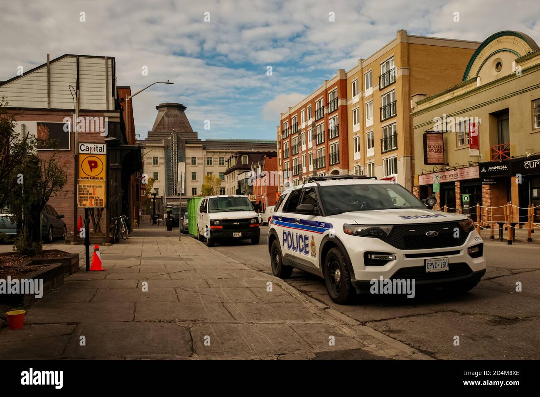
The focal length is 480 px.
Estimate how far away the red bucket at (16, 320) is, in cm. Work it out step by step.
Edges: (5, 314), (25, 314)
Real span: about 20.9 cm
Span in pixels = 25 - 5 = 20 px
Depth = focal length * real span / span in pixels = 480 * 20.9 / 20 = 501.6 cm
